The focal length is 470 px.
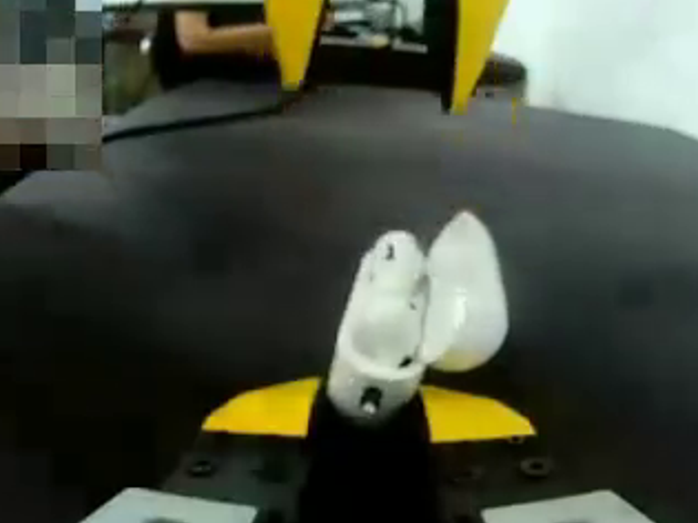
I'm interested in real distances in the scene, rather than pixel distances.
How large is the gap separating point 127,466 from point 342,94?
48.0cm

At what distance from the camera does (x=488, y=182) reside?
28.8 cm

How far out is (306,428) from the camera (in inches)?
3.54

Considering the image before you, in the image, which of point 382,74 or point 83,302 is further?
point 382,74

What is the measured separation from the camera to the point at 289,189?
0.257 meters

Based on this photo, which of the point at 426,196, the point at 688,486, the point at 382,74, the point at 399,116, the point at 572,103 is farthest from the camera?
the point at 382,74

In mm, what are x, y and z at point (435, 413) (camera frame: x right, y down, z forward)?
(18, 33, 97)

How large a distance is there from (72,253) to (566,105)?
1028 mm

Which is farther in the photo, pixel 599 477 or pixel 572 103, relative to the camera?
pixel 572 103

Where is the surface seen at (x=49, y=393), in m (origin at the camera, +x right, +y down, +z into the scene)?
(-0.086, 0.042, 0.113)

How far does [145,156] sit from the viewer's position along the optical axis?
28.4 centimetres

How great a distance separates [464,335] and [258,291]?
3.96 inches

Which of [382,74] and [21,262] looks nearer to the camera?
[21,262]

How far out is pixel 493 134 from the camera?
0.402 m

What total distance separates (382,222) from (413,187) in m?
0.055

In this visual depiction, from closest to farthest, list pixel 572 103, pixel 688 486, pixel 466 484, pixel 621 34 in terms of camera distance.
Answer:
pixel 466 484 → pixel 688 486 → pixel 621 34 → pixel 572 103

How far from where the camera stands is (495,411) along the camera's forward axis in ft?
0.316

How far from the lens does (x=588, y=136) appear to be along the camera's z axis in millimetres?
437

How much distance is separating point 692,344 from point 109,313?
0.711 feet

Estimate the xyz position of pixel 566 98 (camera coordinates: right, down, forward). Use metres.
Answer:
(0.492, -0.353, 0.930)

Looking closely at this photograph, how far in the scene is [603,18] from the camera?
2.401 ft

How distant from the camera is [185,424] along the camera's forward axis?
11.5 centimetres

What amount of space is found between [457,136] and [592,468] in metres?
0.326
